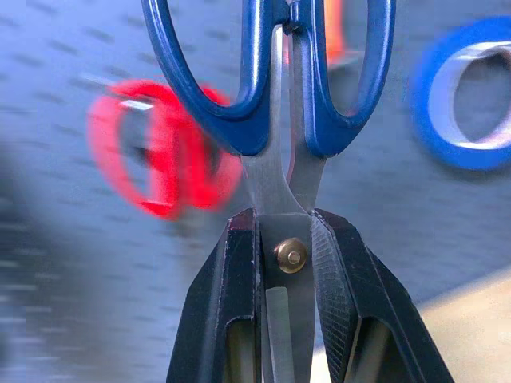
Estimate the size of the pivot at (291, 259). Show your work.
Real size ≈ 1.0 cm
Opposite edges: (287, 239), (295, 272)
Apparent size = √((295 − 287)² + (272 − 239)²) = 34 px
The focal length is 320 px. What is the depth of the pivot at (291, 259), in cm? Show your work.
Distance from the camera = focal length × real size / apparent size = 320 × 1.0 / 34 = 9.4 cm
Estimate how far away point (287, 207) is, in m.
0.093
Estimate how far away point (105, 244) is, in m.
0.268
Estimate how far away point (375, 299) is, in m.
0.063
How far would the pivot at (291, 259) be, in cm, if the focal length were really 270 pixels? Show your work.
Distance from the camera = focal length × real size / apparent size = 270 × 1.0 / 34 = 7.9 cm
